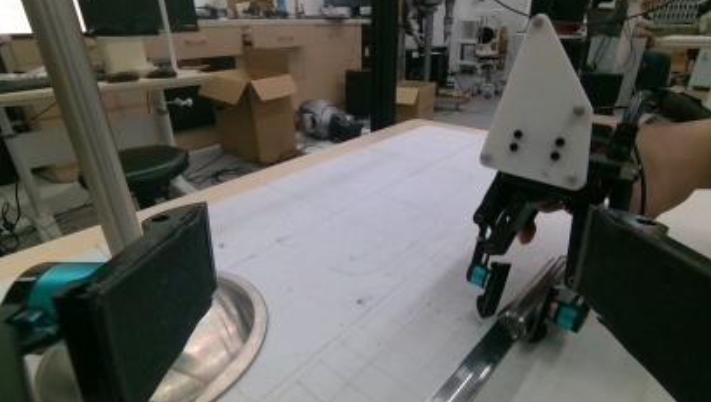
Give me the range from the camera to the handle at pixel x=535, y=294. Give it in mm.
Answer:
265 mm
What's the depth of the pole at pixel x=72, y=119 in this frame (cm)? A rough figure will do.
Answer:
18 cm
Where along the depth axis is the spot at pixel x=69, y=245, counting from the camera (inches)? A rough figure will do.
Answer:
14 in
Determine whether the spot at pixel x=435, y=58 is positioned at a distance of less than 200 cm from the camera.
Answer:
no
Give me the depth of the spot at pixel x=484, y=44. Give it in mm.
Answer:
4452 mm
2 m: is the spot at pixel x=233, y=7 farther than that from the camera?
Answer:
yes
